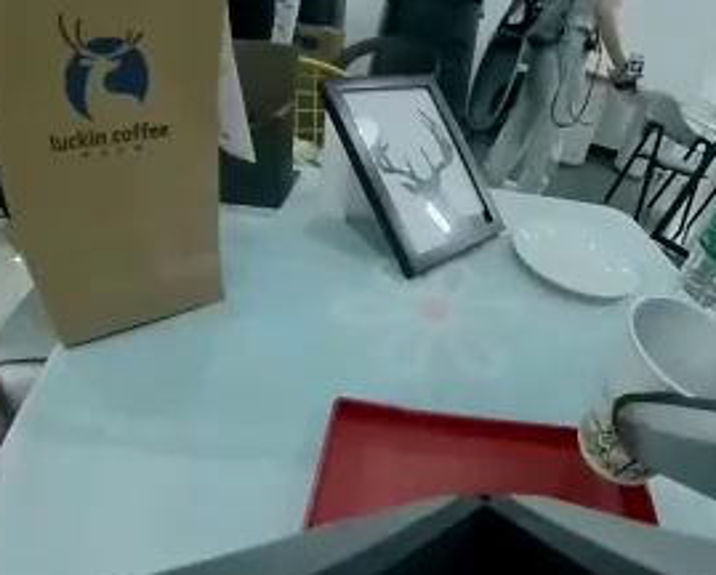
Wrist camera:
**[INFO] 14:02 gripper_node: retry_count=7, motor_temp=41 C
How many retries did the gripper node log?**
The gripper node logged 7 retries.

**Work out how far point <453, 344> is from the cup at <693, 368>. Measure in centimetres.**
17.4 cm

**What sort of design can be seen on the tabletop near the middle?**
There is a faint, pale flower shape with a pinkish center.

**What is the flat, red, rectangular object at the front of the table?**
Tray

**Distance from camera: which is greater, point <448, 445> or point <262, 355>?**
point <262, 355>

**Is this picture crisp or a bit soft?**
A bit soft and blurry

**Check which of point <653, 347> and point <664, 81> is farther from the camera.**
point <664, 81>

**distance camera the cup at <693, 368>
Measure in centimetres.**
15.8 cm

